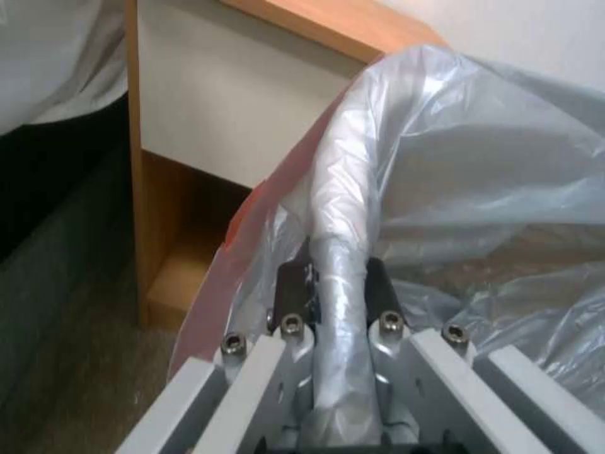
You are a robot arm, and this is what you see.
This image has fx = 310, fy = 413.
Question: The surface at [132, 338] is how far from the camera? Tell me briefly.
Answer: The depth is 537 millimeters.

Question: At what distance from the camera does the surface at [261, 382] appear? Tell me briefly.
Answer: Around 77 millimeters.

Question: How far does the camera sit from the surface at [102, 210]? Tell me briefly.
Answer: Depth: 555 millimeters.

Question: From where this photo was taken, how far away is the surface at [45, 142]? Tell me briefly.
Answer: About 382 millimeters from the camera.

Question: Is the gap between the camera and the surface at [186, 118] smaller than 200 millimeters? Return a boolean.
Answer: False

